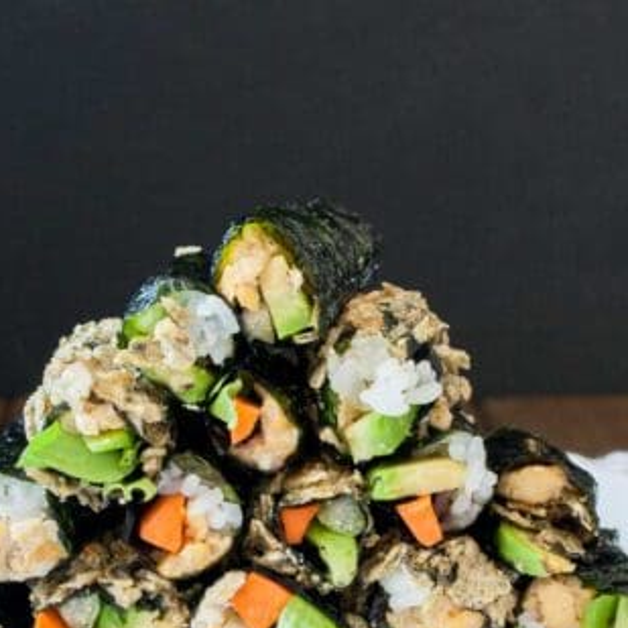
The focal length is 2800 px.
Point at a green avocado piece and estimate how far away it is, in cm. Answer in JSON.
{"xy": [74, 456], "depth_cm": 84.3}
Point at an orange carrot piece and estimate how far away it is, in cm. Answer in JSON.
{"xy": [261, 602], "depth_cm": 85.1}
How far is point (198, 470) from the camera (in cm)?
85.4
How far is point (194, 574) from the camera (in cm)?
85.7
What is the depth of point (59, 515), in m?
0.852
